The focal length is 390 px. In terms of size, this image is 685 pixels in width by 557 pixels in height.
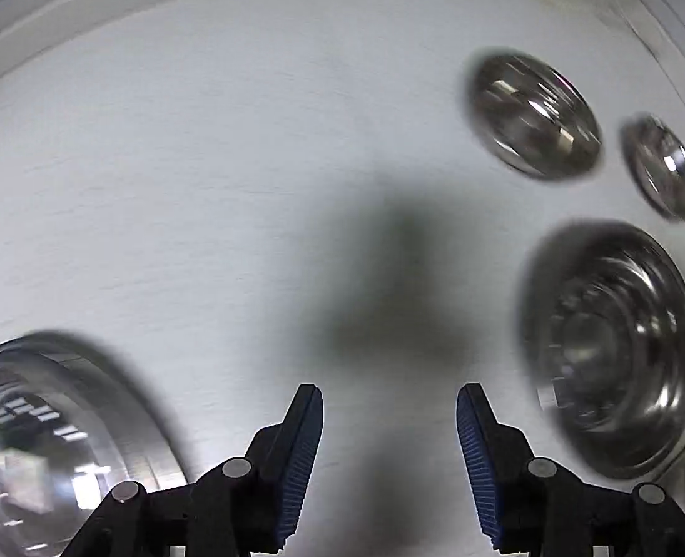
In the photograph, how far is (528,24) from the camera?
0.399 m

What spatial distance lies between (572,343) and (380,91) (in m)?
0.287

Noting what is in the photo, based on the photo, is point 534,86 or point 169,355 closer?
point 169,355

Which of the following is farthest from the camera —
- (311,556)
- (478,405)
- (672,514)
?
(311,556)

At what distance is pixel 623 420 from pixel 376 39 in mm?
453

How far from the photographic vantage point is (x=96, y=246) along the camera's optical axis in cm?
26.3

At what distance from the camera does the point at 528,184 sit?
329mm

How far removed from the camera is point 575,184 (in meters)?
0.340

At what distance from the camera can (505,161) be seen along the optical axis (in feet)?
1.085

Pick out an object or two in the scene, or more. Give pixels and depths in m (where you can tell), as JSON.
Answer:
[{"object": "white countertop", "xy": [197, 176], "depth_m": 0.286}, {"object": "stacked plates", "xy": [53, 458]}, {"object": "large steel plate", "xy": [613, 345], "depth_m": 0.292}]

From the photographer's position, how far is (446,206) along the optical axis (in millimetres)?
310

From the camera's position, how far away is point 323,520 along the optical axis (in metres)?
0.241

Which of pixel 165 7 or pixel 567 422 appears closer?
pixel 567 422

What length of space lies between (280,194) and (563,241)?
0.852ft

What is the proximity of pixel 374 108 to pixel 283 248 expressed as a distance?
154 millimetres

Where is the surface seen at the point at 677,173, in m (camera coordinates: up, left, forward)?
(0.149, -0.434, 0.349)

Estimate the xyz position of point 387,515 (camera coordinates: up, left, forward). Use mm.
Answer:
(-177, -30, 248)

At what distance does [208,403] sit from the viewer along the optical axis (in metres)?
0.251
